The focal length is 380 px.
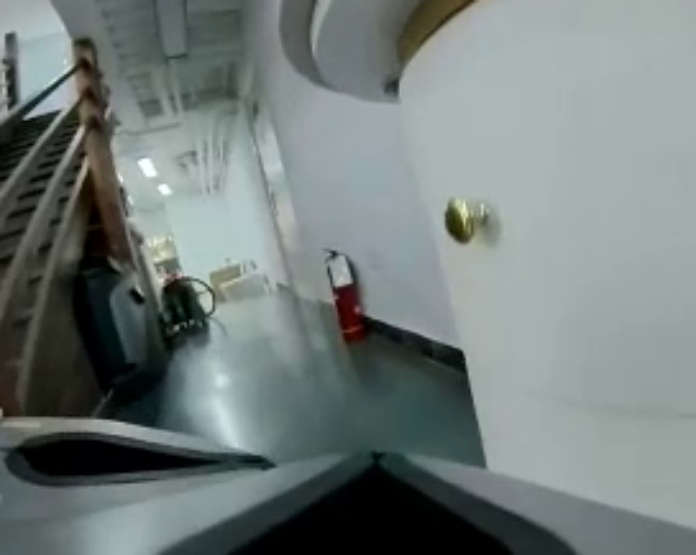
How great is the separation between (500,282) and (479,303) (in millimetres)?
32

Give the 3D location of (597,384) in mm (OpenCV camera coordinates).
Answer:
(135, 60, 182)

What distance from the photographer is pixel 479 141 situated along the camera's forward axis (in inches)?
7.97

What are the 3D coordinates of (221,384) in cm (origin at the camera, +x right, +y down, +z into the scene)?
(-63.7, 53.6, 187.7)

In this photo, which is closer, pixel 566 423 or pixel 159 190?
pixel 566 423

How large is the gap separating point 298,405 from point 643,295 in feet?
4.785

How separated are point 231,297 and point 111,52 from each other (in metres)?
2.545

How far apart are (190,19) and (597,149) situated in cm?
365.9

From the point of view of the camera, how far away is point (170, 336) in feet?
9.991

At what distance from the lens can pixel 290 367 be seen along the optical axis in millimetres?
1904

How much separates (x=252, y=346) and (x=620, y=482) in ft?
7.703

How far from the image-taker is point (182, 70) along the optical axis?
136.45 inches

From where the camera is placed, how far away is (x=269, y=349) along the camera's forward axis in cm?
225.9

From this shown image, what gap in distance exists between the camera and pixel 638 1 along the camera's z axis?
0.364 ft

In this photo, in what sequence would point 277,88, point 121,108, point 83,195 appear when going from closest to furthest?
point 83,195, point 277,88, point 121,108

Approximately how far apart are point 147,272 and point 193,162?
1.619m

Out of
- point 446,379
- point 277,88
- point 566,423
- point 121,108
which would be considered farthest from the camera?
point 121,108

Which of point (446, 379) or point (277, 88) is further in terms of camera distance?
point (277, 88)

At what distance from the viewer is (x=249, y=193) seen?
392.4 centimetres

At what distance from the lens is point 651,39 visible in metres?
0.115

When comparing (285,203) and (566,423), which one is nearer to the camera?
(566,423)

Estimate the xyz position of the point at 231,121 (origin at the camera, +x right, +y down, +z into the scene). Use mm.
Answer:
(-1296, -1698, 4016)

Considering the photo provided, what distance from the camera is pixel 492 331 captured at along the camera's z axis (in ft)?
0.806
